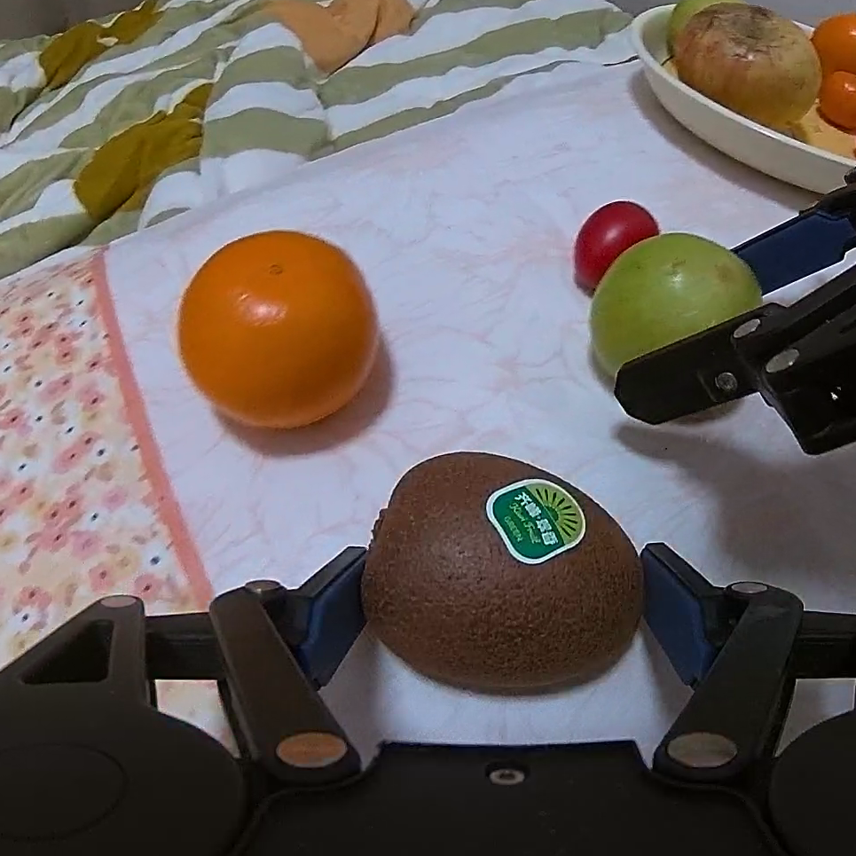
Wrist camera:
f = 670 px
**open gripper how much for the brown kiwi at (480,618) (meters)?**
I'd put it at 0.059 m.

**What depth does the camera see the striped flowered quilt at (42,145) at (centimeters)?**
Roughly 59.7 cm.

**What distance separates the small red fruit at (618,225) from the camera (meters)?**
Close to 0.218 m.

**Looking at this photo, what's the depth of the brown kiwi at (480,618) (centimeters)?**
Depth: 12.4 cm.

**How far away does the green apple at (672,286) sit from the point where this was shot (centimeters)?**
17.6 cm or so.

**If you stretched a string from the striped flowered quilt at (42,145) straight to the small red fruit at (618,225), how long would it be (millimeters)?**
Straight line: 744 mm.

